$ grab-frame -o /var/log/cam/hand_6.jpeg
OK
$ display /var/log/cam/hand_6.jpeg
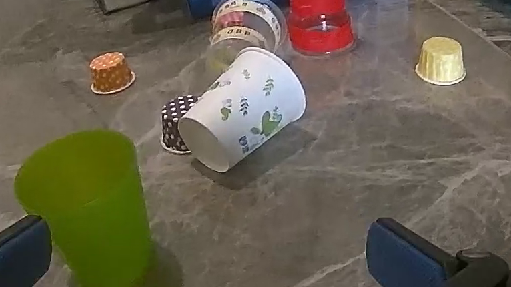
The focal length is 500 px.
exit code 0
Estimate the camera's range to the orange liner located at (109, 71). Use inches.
20.5 inches
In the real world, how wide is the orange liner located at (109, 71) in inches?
1.8 inches
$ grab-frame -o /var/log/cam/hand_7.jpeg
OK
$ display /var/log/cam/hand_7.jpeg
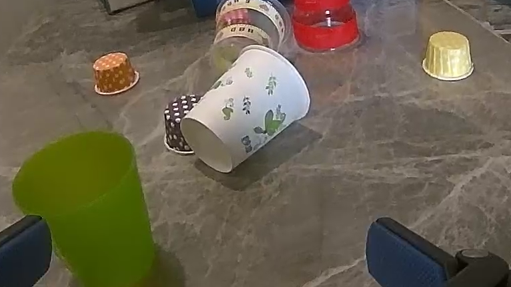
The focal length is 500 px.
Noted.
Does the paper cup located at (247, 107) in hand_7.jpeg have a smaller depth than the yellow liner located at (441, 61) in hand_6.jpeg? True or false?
true
